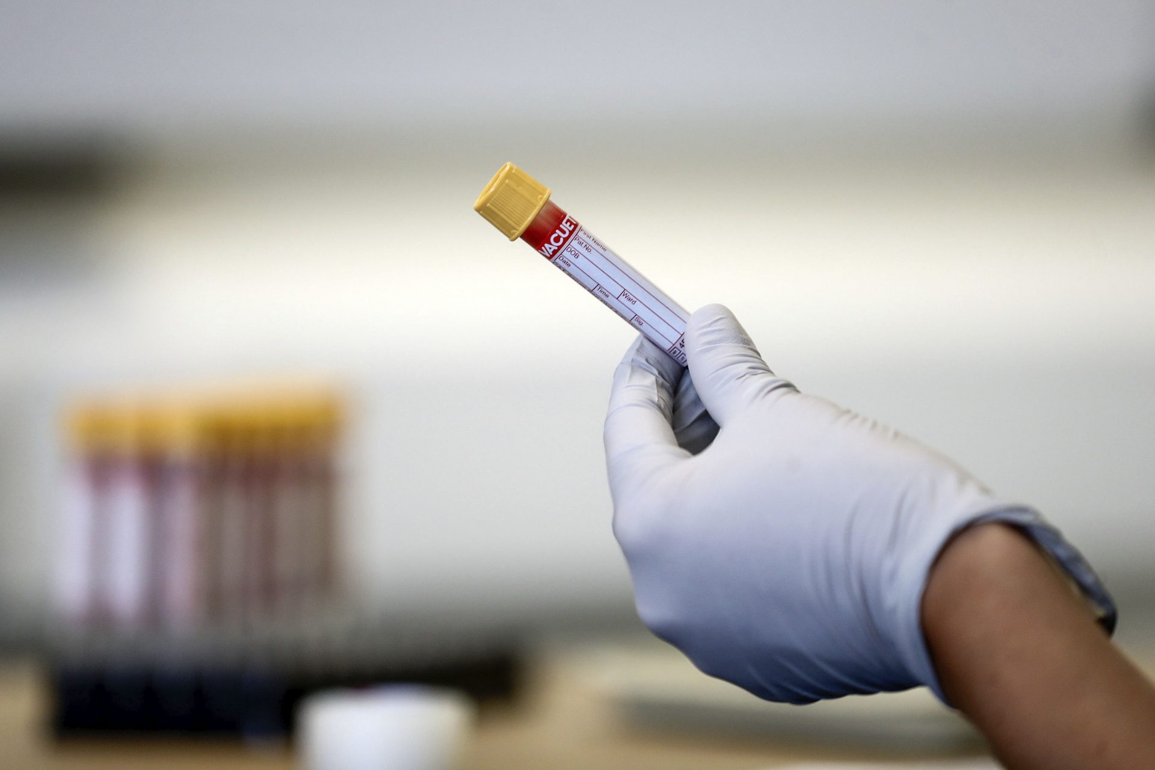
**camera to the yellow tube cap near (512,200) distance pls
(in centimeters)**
37.1

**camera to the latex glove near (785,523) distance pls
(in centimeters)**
33.6

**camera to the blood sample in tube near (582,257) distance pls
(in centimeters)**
37.9

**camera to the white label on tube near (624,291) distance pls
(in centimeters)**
38.2

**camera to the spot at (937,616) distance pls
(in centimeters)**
30.5

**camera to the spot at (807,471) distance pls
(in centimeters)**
33.8

